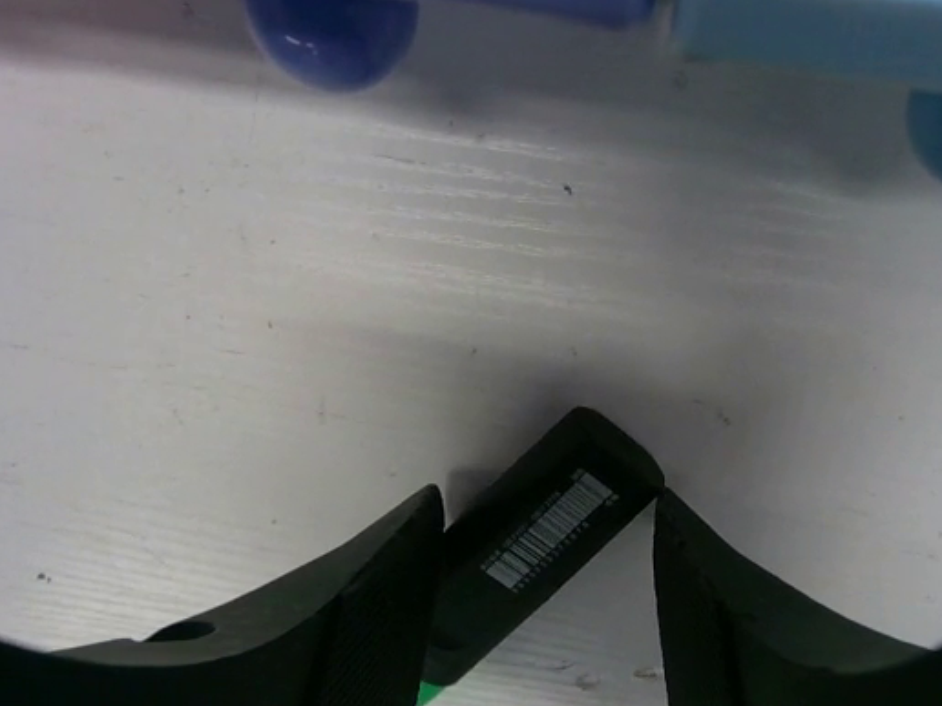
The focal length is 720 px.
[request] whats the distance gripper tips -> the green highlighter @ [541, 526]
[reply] 0.014 m.
